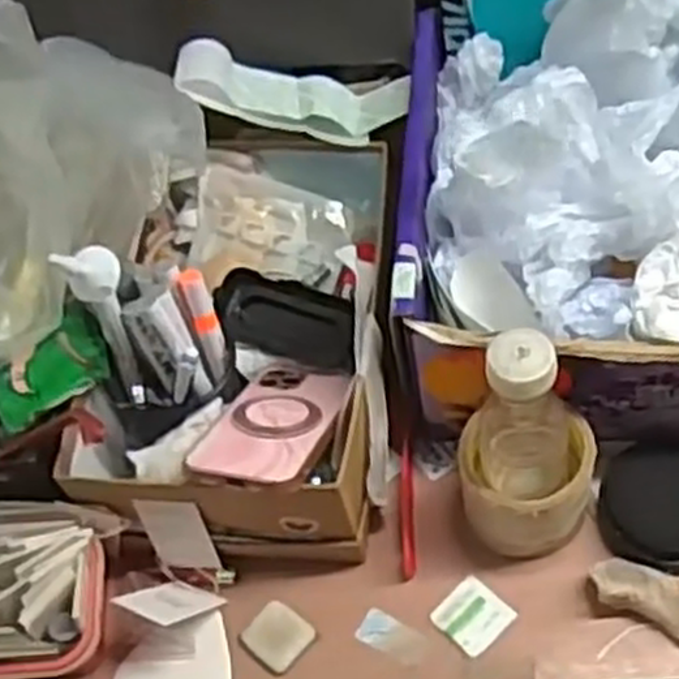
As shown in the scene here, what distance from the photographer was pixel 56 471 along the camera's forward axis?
651 millimetres

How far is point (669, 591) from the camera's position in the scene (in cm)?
62.0

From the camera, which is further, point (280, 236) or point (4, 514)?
point (280, 236)

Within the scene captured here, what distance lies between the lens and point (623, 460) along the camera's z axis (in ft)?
2.246

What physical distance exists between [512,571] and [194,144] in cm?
35.6

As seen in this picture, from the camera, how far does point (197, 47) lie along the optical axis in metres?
0.770

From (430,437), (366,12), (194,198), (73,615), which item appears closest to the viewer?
(73,615)

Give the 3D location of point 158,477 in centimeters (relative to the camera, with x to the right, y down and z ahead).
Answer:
(-11.2, 8.7, 63.6)

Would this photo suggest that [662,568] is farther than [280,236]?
No

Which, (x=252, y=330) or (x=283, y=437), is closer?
(x=283, y=437)

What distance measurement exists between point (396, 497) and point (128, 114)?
0.309 m

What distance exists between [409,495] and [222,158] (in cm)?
30.5

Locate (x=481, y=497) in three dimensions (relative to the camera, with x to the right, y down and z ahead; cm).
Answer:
(9.1, 10.2, 63.4)

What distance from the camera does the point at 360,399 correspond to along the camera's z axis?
650 mm

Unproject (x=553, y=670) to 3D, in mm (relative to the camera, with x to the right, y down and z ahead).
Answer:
(140, 218, 633)

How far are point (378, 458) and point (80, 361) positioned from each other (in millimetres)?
204

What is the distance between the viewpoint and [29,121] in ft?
2.134

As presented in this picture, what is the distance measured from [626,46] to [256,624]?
1.514 feet

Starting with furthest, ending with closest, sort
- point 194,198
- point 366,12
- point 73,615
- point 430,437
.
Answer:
point 366,12 → point 194,198 → point 430,437 → point 73,615

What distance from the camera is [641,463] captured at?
2.232 feet

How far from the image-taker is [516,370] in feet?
1.821

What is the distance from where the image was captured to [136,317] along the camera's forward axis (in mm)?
680

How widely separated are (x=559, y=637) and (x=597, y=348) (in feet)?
0.652
